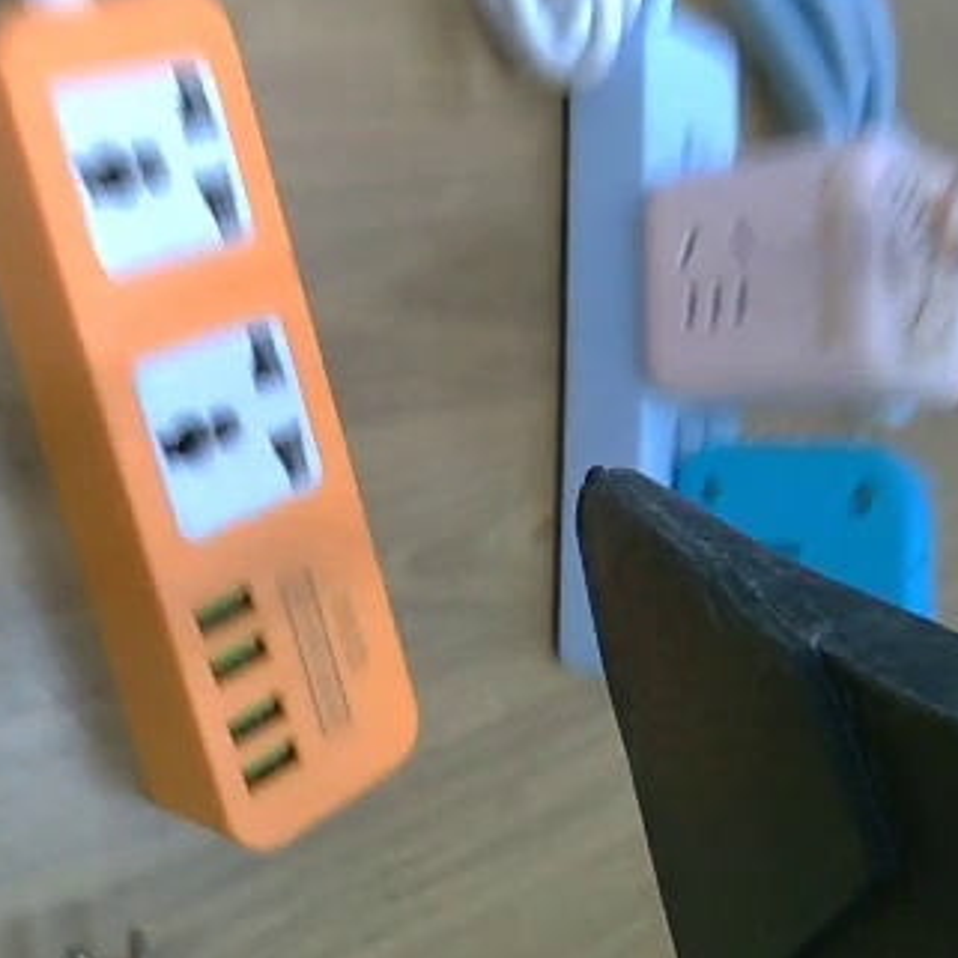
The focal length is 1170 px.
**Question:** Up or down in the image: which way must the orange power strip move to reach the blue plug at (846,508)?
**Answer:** Down.

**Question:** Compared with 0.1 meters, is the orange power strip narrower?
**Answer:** Yes.

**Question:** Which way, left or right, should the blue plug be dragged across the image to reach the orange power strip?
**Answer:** Left.

